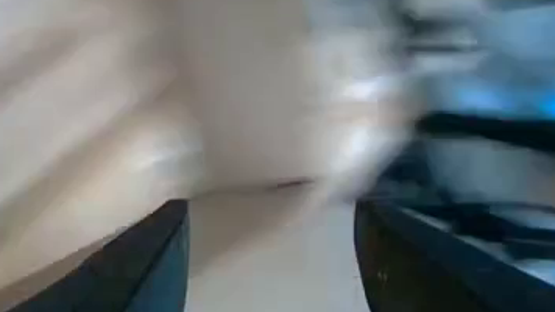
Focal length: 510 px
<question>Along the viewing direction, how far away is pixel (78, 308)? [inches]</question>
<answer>2.3 in.</answer>
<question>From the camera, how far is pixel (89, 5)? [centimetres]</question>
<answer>39.6 cm.</answer>
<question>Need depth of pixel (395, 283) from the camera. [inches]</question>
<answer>3.5 in.</answer>
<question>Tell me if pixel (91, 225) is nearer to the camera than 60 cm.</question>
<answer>Yes.</answer>
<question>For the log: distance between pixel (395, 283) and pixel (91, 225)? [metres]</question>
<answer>0.402 m.</answer>
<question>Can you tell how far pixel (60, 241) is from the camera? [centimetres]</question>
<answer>42.5 cm.</answer>
